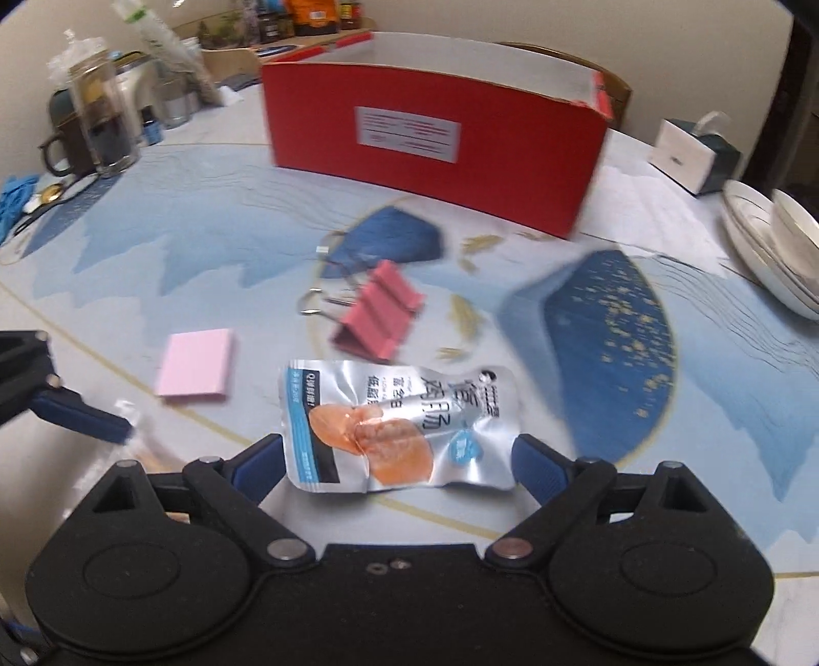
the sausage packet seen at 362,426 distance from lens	150 mm
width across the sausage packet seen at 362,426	54 mm
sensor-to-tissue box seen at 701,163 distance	319 mm
